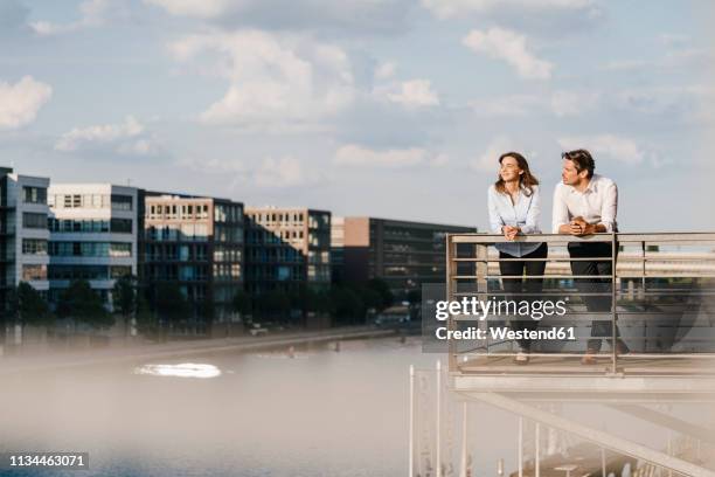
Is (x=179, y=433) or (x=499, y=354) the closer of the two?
(x=499, y=354)

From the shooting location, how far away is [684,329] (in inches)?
409

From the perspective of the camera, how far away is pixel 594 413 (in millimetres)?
75375

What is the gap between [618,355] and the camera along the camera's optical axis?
984cm

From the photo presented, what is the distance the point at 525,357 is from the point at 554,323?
36cm

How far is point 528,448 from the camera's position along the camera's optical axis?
189 feet

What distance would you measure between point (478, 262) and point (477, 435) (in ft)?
185

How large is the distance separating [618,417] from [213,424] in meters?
22.9

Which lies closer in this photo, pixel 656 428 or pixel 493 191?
pixel 493 191

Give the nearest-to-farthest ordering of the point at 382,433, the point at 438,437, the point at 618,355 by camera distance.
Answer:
the point at 618,355 < the point at 438,437 < the point at 382,433

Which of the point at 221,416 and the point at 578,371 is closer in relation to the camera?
the point at 578,371

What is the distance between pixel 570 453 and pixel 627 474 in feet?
32.9

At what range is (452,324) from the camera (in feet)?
31.8

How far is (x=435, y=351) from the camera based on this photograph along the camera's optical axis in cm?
1002

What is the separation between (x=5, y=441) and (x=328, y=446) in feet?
55.1

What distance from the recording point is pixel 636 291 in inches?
417

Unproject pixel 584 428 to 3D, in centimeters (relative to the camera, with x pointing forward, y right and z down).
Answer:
(988, 172, 144)

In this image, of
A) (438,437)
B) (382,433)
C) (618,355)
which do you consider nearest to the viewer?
(618,355)

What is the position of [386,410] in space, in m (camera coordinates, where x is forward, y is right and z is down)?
(77.44, 1.70, 10.25)

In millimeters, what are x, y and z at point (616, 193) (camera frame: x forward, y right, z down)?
(10508, 2088, -363)

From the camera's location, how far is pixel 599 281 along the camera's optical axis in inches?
410

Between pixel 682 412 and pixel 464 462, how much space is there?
160ft

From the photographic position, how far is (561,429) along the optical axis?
9.89m
